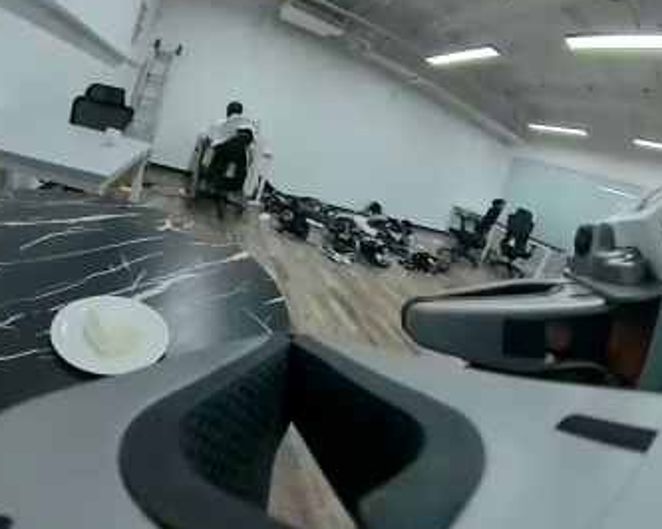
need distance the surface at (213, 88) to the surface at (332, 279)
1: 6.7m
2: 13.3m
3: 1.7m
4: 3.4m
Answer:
4
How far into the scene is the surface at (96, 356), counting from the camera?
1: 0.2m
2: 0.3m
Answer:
2
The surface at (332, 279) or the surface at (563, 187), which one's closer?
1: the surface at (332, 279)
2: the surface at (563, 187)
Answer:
1
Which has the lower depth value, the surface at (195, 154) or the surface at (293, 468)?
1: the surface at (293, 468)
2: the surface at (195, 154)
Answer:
1
